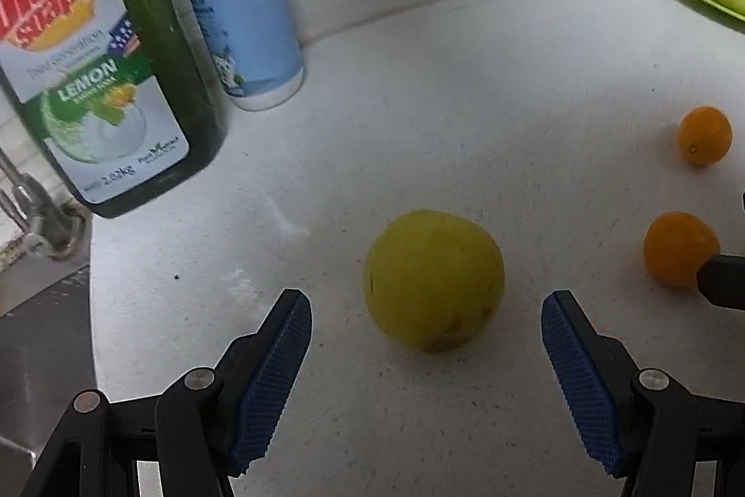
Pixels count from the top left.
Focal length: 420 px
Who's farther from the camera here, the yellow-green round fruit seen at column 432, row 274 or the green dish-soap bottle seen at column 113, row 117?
The green dish-soap bottle.
